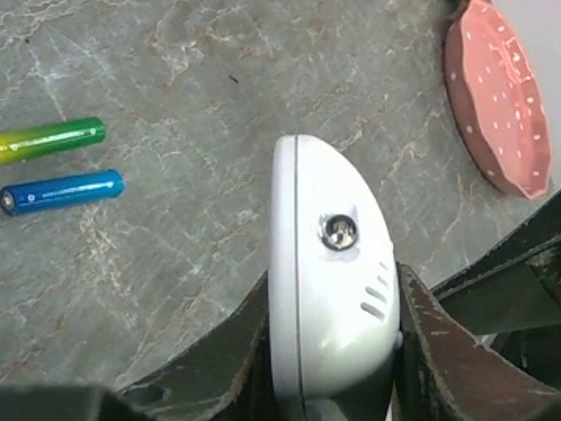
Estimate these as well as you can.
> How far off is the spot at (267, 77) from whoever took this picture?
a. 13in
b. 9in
a.
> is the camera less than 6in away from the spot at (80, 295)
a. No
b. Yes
a.
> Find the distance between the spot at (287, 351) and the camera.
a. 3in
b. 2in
a.
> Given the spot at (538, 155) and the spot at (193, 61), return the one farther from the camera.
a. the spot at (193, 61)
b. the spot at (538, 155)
b.
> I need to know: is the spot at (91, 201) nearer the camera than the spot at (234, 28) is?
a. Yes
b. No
a.
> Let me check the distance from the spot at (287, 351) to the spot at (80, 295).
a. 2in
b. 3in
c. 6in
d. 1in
c.
